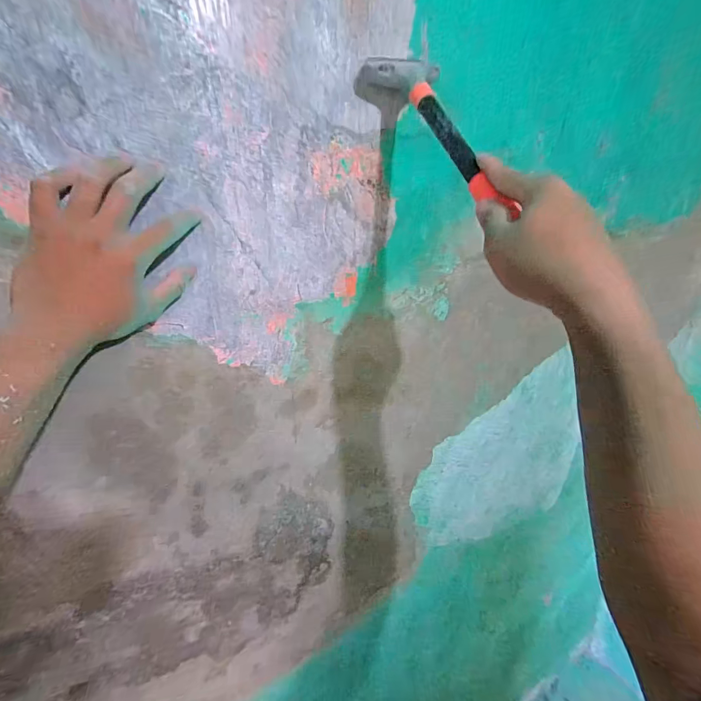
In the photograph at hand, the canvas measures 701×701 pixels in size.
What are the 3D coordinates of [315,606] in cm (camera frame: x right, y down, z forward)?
(-5.7, 42.4, 61.0)

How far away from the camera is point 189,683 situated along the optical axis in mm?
507

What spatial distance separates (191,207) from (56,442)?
0.259 m

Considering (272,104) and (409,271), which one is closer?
(272,104)

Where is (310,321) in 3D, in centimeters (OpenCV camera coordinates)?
(-5.0, -3.6, 45.9)

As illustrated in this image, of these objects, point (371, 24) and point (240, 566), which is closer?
point (371, 24)

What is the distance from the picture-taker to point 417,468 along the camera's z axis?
0.643 m

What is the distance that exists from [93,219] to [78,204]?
0.014 meters

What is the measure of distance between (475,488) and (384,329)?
0.447m

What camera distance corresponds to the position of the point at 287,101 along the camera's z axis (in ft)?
1.212

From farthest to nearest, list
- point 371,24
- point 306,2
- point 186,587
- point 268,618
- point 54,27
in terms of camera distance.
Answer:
1. point 268,618
2. point 186,587
3. point 371,24
4. point 306,2
5. point 54,27

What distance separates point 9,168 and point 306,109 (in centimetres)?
26.0

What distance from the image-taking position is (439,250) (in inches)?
20.85

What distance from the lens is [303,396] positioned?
484mm

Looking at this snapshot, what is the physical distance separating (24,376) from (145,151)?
0.681 ft

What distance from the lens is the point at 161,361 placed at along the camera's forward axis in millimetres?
381

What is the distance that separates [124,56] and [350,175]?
22.7cm

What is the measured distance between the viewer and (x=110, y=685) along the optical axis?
454mm

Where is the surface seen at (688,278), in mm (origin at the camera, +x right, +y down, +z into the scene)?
(980, -209, 1069)

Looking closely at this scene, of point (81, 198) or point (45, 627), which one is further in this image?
point (45, 627)

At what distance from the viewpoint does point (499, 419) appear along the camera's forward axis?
735mm

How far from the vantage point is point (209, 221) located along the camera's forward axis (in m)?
0.365

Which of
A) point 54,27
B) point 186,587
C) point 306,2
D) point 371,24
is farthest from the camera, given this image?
point 186,587
